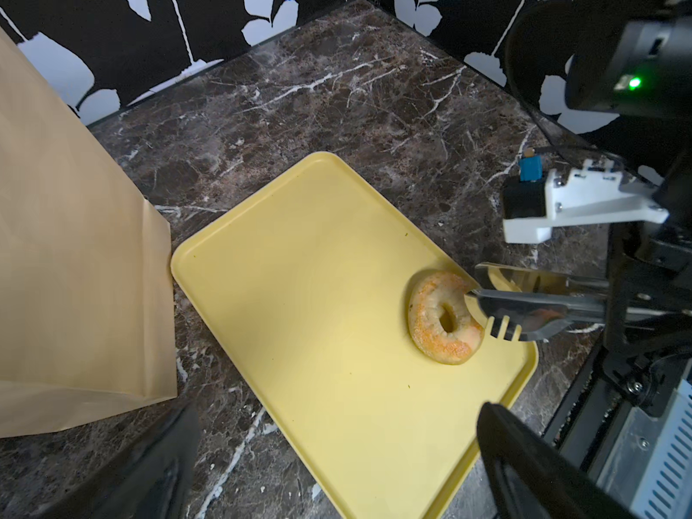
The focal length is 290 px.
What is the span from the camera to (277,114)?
0.486 meters

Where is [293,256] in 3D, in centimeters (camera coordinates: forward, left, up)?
(37.9, 6.9, 0.4)

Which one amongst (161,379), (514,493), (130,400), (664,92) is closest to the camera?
(514,493)

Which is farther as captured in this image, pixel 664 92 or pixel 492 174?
pixel 492 174

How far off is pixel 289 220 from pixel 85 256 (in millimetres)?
226

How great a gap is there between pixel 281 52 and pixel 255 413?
1.926 ft

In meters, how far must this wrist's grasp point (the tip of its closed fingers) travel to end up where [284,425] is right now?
0.238

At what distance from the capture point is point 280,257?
1.233ft

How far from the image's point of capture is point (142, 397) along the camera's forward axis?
254 millimetres

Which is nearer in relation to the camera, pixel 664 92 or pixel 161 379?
pixel 664 92

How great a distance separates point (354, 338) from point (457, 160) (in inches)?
12.88

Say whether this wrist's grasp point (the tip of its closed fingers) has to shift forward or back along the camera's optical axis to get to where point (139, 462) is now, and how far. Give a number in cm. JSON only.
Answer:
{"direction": "back", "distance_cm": 2.9}

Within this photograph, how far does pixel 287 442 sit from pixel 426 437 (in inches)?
5.67

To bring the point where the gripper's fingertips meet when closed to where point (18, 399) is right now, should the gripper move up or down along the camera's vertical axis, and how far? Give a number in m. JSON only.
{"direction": "down", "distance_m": 0.028}

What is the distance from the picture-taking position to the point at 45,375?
16.1 cm

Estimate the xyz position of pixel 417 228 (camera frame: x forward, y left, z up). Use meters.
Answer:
(0.422, -0.103, 0.043)

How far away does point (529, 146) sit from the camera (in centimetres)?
51.0

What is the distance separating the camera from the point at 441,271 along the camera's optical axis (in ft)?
1.164

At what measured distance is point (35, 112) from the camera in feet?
0.628

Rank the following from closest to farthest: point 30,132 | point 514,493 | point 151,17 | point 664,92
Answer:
point 514,493
point 664,92
point 30,132
point 151,17

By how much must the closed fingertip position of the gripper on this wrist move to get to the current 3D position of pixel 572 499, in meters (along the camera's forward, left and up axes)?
(-0.034, -0.049, 0.002)

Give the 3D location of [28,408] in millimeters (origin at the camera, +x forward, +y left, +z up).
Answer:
(187, 209, -92)

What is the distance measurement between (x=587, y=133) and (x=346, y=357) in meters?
0.586

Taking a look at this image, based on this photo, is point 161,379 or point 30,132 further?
point 161,379

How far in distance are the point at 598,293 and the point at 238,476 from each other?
35.8 centimetres

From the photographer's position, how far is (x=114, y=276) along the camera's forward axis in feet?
0.810

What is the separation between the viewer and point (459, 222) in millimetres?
433
